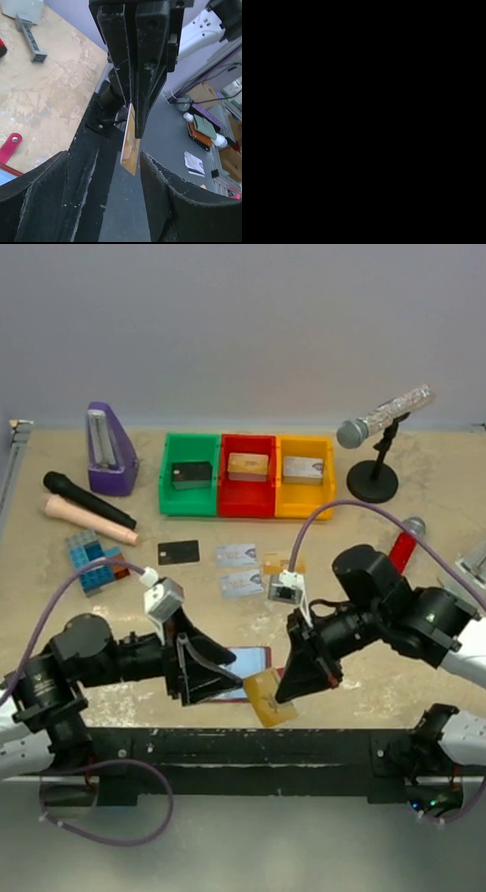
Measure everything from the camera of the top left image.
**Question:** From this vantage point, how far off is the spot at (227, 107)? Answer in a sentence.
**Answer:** Relative to the camera, the spot at (227, 107) sits at a depth of 129.2 centimeters.

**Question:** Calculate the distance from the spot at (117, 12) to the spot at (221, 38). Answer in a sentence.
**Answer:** From the spot at (117, 12) to the spot at (221, 38) it is 37.6 centimeters.

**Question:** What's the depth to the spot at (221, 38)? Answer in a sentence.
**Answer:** The camera is separated from the spot at (221, 38) by 42.8 centimeters.

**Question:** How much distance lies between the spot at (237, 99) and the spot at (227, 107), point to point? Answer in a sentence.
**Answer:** The vector from the spot at (237, 99) to the spot at (227, 107) has a length of 15.8 centimeters.

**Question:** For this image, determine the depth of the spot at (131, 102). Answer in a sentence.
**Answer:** The range from the camera to the spot at (131, 102) is 18.6 centimeters.

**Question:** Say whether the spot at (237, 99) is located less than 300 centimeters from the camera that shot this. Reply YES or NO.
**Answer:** YES

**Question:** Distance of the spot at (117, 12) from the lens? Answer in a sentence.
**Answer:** In this image, the depth of the spot at (117, 12) is roughly 14.0 centimeters.

